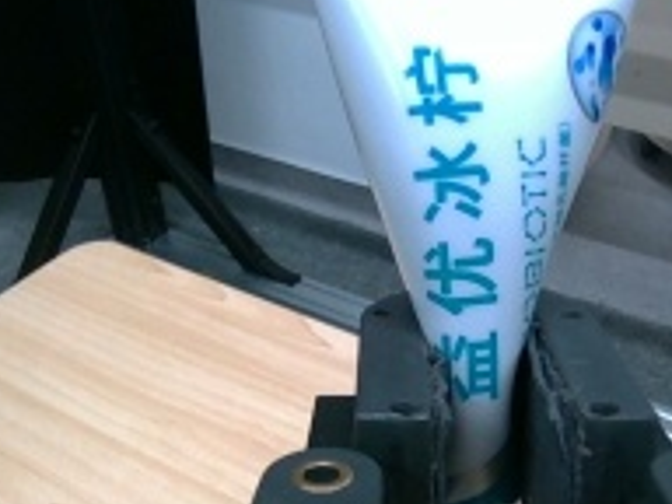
> So which is further, the white toothpaste tube at (470, 99) or the point at (547, 306)?
point at (547, 306)
> So which is further, the point at (22, 166) or the point at (460, 250)?
point at (22, 166)
> So which is further, the point at (617, 239) or the point at (386, 43)?
point at (617, 239)
